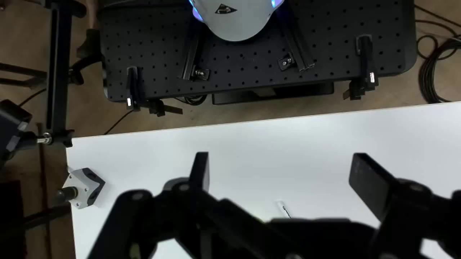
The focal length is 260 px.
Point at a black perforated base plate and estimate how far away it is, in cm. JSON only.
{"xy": [143, 29], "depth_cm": 62.4}
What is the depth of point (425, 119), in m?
0.545
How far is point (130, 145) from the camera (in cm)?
71.0
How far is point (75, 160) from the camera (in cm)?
75.4
